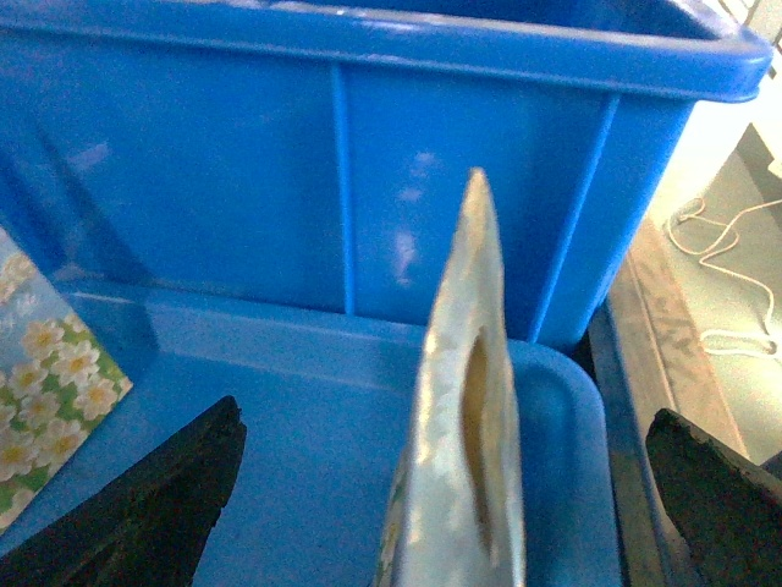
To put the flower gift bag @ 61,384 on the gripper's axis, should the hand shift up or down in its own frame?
down
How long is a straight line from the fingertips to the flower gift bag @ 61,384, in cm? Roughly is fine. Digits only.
21
